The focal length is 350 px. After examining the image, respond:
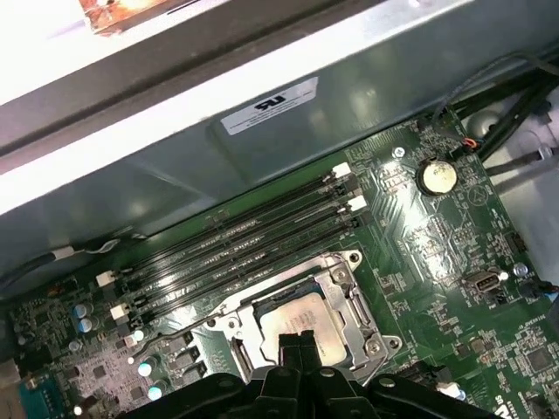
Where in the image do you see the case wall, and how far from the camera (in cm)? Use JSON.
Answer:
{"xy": [262, 166], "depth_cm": 17.3}

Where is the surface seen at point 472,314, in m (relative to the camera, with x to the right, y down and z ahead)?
(0.116, 0.061, 0.205)

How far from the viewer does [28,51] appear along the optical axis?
244 millimetres

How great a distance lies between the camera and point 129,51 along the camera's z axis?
6.3cm

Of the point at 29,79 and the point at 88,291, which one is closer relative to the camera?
the point at 88,291

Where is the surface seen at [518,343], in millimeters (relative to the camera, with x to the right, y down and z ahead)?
(143, 78, 204)

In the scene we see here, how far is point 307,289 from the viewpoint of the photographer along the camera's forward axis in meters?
0.20

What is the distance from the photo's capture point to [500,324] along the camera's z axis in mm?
205

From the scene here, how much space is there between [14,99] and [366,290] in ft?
0.62

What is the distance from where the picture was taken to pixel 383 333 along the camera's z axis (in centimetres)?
20.5

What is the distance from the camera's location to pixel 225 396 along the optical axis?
0.10 meters

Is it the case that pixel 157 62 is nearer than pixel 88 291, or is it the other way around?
pixel 157 62

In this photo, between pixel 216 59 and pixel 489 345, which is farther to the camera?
pixel 489 345

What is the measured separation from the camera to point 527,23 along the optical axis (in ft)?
0.43

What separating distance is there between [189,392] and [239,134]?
0.08 metres

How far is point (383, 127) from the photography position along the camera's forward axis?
0.21 m

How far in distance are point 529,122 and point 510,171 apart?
1.45 inches
